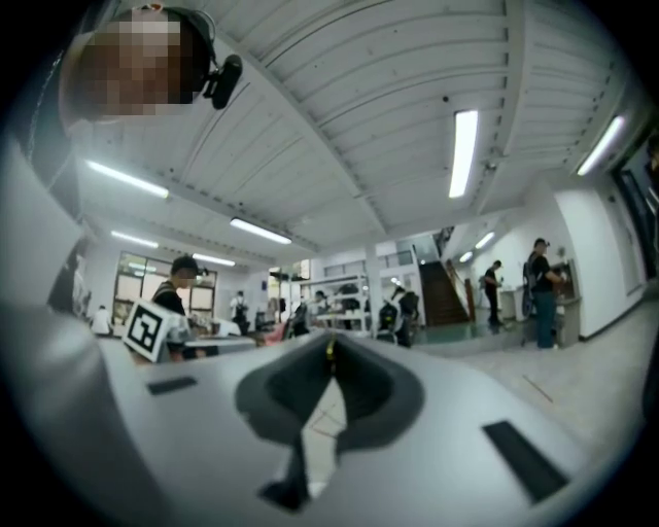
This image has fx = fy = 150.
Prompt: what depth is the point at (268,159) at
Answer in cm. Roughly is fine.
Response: 152cm

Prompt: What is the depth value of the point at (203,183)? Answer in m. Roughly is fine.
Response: 1.65m

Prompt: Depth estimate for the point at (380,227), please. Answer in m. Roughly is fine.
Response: 2.96m

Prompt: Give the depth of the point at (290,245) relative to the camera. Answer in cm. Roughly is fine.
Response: 411cm

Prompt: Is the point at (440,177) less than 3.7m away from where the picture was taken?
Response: yes

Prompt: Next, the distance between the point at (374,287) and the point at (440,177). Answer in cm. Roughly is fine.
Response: 244cm

